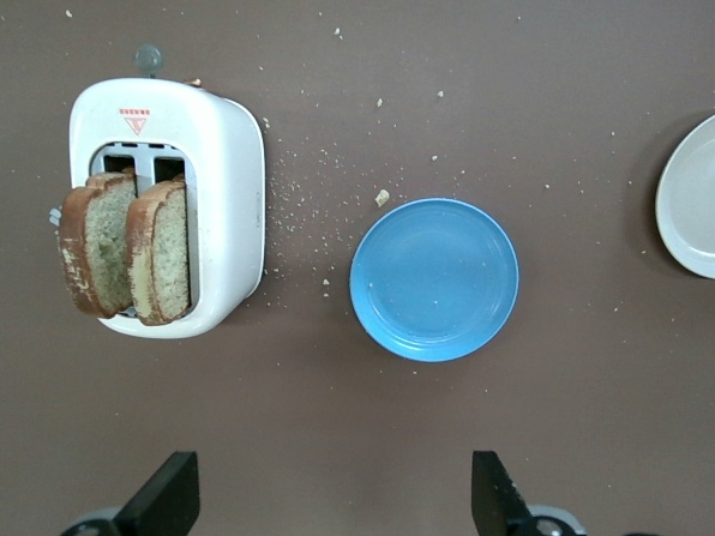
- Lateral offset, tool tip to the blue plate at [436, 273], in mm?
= right 93
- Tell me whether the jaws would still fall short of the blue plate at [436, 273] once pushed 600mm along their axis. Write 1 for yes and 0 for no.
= 0
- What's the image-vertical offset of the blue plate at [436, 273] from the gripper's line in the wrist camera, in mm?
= up 42
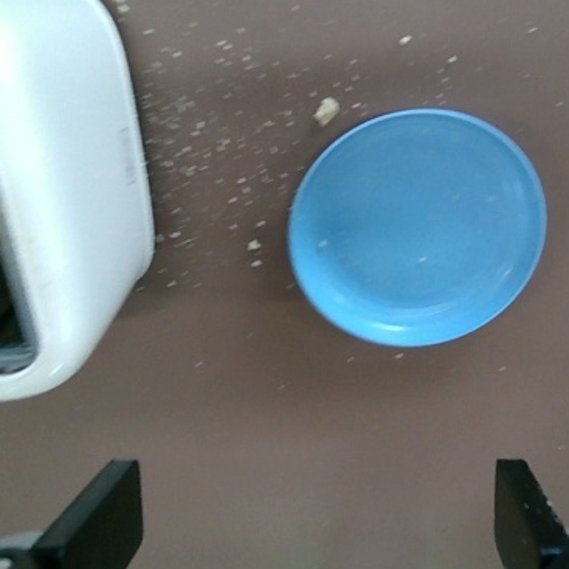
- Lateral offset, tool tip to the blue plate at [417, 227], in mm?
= right 57
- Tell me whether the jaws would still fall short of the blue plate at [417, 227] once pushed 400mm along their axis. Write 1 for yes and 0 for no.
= 0
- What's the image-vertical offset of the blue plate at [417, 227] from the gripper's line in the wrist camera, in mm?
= up 49
